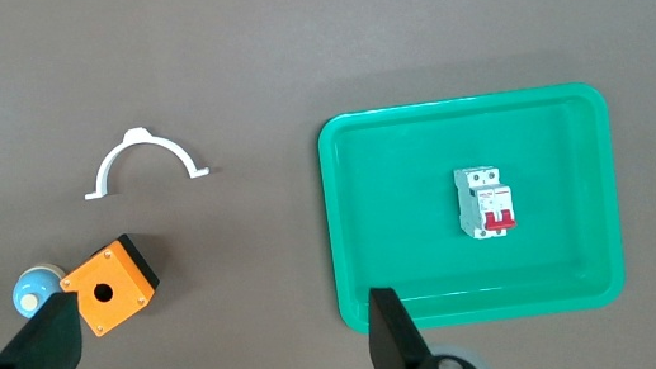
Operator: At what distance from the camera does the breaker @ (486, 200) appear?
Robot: 52.8 centimetres
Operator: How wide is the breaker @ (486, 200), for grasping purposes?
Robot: 5.6 centimetres
